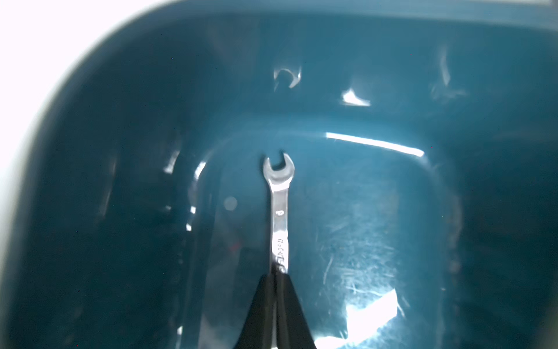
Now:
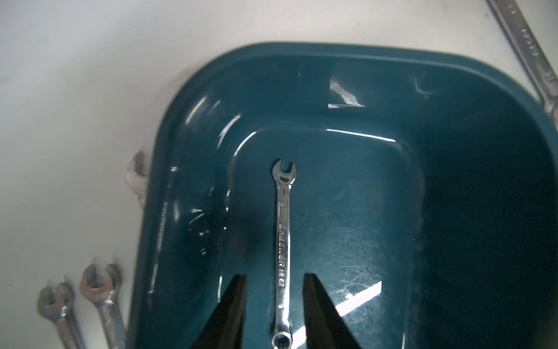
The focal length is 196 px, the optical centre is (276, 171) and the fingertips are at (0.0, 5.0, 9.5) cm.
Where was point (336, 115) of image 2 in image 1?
[339, 118]
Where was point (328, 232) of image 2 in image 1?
[325, 273]
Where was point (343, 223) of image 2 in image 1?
[345, 262]
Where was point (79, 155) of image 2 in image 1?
out of view
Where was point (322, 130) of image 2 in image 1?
[319, 136]
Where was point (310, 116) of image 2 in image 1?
[302, 118]
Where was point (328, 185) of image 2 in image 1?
[326, 210]
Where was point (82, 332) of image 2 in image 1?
out of view
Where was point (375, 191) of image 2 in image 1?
[390, 219]
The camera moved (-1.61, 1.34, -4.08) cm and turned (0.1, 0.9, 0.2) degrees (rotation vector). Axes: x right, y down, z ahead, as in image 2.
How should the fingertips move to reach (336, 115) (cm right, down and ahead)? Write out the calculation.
Same point in image 1: (339, 118)
Lens distortion: small
With the camera's turn undone = (339, 118) rotated by (-0.1, -0.9, -0.2) degrees = (335, 118)
Parallax in y = 118 - 115 = 3 px, too small to triangulate
Depth by eye ≈ 13.0 cm
Right of the camera ≈ 4.0 cm
Down from the camera ≈ -3.5 cm
From the fingertips = (right, down, depth) - fingertips = (4.0, -3.5, 13.0) - (0.0, 5.0, 9.5) = (4.0, -8.5, 3.5) cm
Between the fingers? no
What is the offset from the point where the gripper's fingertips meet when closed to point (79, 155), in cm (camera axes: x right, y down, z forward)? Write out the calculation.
Same point in image 1: out of view, so can't triangulate
Depth by eye ≈ 15.2 cm
Right of the camera = (x - centre x) × depth / focal length = (79 - 276) × 15.2 / 196 = -15.3 cm
Down from the camera = (y - centre y) × depth / focal length = (155 - 171) × 15.2 / 196 = -1.2 cm
From the fingertips = (right, down, depth) - fingertips = (-15.3, -1.2, 15.2) - (0.0, 5.0, 9.5) = (-15.3, -6.2, 5.7) cm
Between the fingers? no
